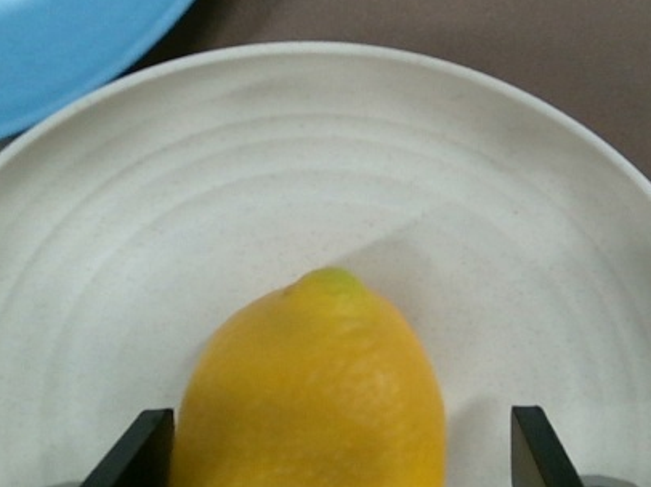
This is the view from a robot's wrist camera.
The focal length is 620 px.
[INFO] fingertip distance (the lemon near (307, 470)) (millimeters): 39
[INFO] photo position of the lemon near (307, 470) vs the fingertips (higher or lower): lower
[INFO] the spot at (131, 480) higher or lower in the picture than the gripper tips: lower
